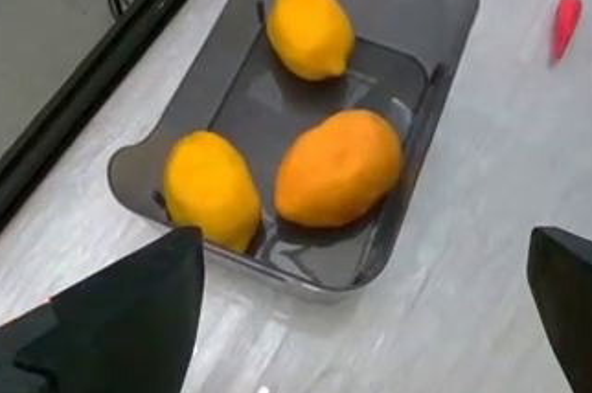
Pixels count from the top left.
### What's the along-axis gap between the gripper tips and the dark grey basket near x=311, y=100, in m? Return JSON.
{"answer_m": 0.280}

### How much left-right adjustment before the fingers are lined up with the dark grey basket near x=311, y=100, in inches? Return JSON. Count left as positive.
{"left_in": 0.5}

